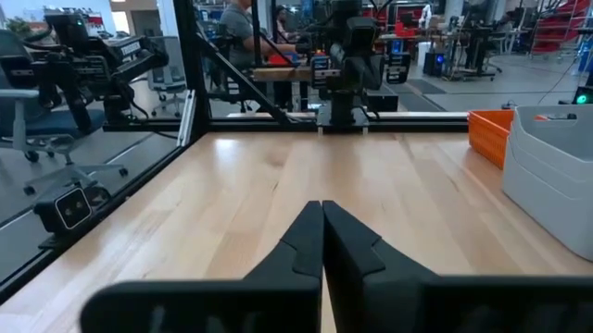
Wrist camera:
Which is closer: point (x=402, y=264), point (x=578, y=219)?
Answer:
point (x=402, y=264)
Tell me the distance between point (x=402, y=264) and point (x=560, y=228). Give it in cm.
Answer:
40.7 centimetres
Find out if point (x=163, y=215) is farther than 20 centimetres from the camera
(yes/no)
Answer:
yes
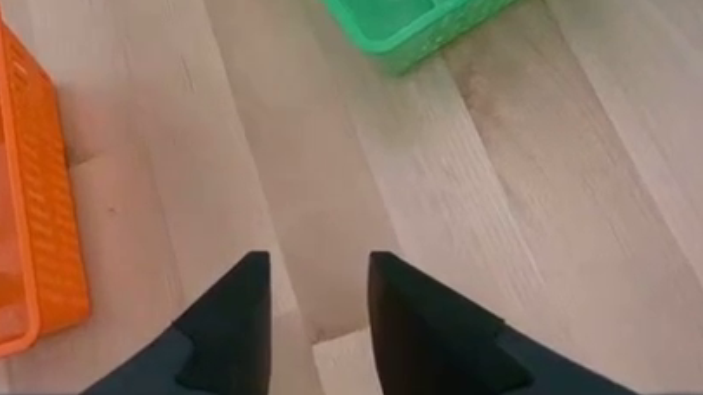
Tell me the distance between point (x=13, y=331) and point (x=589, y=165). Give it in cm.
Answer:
25.8 centimetres
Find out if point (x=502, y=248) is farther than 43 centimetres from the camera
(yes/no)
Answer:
no
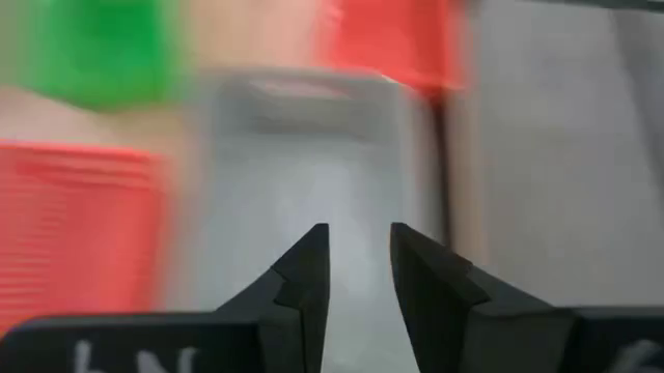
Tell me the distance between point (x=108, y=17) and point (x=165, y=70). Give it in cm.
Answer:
9.1 centimetres
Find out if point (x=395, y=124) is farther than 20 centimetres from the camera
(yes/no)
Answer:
yes
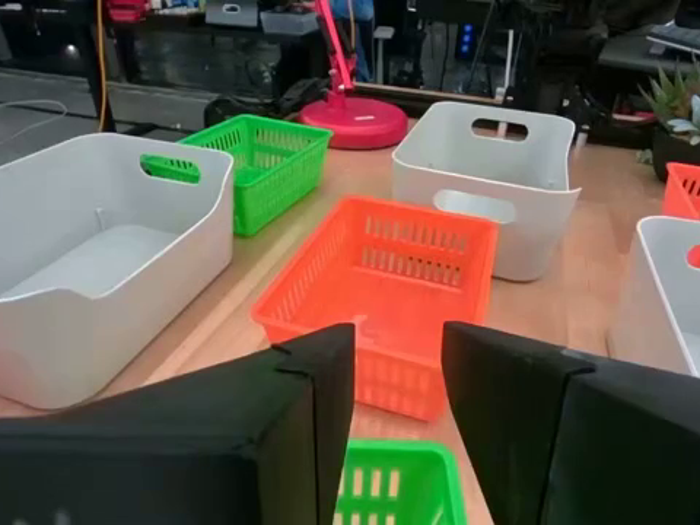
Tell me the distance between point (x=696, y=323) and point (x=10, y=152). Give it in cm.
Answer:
337.0 centimetres
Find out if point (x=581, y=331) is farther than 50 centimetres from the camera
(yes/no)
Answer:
no
